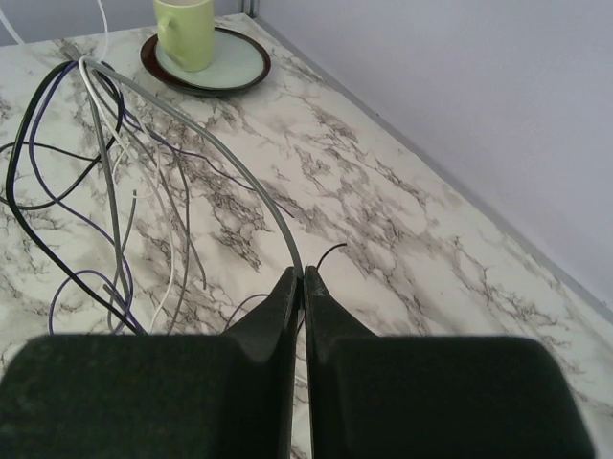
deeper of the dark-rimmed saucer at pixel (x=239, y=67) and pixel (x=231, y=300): the dark-rimmed saucer at pixel (x=239, y=67)
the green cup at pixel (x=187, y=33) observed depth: 524 millimeters
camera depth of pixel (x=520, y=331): 418 millimeters
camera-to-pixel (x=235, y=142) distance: 530 millimeters
